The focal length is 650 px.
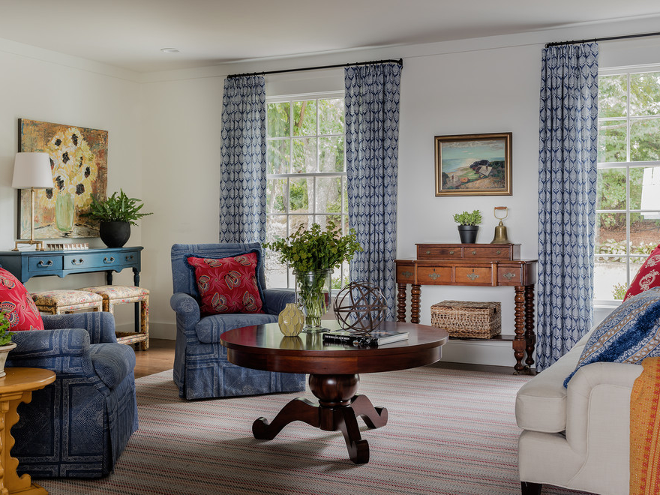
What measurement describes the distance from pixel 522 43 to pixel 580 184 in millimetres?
1259

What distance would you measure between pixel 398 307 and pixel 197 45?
9.47ft

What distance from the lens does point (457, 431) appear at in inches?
141

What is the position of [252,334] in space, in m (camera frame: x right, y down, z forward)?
(-0.40, 0.45, 3.30)

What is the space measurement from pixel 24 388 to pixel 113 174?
14.2ft

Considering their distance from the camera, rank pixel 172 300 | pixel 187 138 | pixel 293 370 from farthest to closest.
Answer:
1. pixel 187 138
2. pixel 172 300
3. pixel 293 370

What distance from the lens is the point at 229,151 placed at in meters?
6.24

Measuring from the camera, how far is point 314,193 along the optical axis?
20.2ft

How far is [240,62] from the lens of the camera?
6316 millimetres

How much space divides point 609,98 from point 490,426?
9.75 feet

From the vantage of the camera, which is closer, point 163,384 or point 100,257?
point 163,384

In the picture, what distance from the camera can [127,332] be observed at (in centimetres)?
607

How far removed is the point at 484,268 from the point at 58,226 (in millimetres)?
3752

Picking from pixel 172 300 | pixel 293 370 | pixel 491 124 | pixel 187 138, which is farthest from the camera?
pixel 187 138

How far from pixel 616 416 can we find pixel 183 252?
3.22 m

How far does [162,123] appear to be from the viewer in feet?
21.9

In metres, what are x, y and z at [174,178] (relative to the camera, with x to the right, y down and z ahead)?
(-1.61, -0.71, 6.65)

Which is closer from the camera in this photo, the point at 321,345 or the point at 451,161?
the point at 321,345

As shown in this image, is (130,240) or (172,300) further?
(130,240)

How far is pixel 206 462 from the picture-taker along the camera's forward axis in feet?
10.0

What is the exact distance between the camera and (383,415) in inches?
144

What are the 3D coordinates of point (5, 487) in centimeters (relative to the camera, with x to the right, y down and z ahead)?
(-130, 96, 258)

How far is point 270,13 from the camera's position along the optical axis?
188 inches
